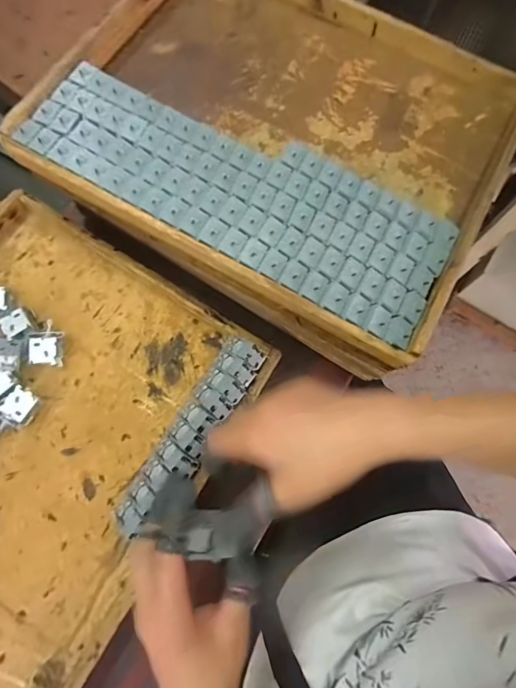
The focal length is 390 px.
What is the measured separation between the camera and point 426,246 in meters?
0.40

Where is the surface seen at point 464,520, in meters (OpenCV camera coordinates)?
(0.225, 0.190, 0.415)

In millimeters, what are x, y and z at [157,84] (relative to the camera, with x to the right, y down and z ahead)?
(-121, -317, 461)

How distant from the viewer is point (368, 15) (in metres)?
0.47

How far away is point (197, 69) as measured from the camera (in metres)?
0.47

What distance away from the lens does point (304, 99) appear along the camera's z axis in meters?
0.46

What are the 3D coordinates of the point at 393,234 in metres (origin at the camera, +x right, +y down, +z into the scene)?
(0.146, -0.118, 0.399)

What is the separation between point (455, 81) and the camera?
0.46 metres

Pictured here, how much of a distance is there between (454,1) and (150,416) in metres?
0.84

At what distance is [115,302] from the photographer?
50.7 cm

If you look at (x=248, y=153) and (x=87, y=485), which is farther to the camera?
(x=87, y=485)

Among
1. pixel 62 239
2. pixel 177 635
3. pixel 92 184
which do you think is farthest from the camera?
pixel 62 239

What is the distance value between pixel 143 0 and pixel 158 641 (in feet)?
2.14

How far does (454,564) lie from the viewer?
374 millimetres

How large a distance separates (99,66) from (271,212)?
0.928 feet

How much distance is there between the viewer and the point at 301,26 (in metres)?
0.48

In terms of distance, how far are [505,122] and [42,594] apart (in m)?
0.76

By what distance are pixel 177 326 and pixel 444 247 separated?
0.33 meters

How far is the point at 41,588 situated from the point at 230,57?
66.0 cm

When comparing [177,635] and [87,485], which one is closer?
[177,635]

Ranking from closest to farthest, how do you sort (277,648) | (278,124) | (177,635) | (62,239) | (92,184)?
1. (177,635)
2. (277,648)
3. (92,184)
4. (278,124)
5. (62,239)

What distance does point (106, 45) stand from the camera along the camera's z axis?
0.45 meters

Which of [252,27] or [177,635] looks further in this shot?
[252,27]
